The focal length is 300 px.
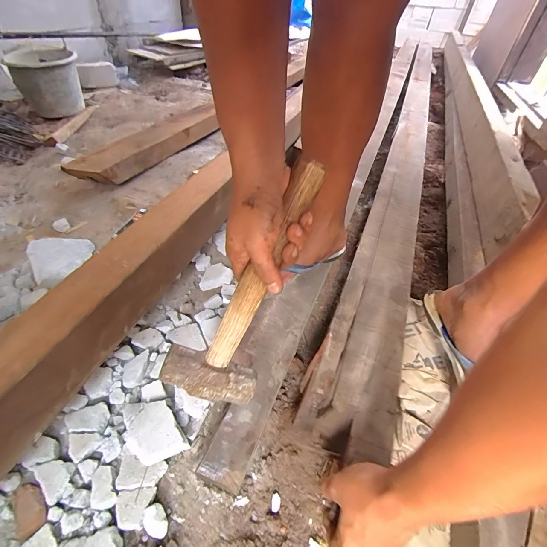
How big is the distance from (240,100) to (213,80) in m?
0.034

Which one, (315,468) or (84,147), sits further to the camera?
(84,147)

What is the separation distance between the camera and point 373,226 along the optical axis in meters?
0.700

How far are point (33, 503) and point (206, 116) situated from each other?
1205 millimetres

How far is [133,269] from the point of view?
0.423 meters

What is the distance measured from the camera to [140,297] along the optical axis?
1.535ft

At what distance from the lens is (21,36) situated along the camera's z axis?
1442 millimetres

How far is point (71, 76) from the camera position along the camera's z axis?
1.316 m

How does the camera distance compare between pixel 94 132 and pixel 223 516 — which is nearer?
pixel 223 516

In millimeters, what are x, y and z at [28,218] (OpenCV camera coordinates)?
(-659, -147, 806)

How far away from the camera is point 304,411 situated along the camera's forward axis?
16.24 inches

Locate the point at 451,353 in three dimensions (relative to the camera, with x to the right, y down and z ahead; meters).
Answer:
(0.285, 0.129, 0.482)

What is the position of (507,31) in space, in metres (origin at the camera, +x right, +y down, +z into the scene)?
(1.158, -1.196, 1.482)

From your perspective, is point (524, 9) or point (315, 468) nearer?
point (315, 468)

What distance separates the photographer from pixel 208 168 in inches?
24.70

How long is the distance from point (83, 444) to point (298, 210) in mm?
446

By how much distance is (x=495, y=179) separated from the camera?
0.782 m

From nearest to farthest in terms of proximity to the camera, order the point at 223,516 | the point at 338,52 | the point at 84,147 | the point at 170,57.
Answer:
the point at 338,52 → the point at 223,516 → the point at 84,147 → the point at 170,57

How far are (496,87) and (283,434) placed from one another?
73.51 inches

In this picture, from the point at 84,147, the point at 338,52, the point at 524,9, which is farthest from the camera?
the point at 524,9

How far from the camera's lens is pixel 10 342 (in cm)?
32.3

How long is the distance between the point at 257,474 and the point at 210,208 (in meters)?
0.466

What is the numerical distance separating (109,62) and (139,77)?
0.202 m
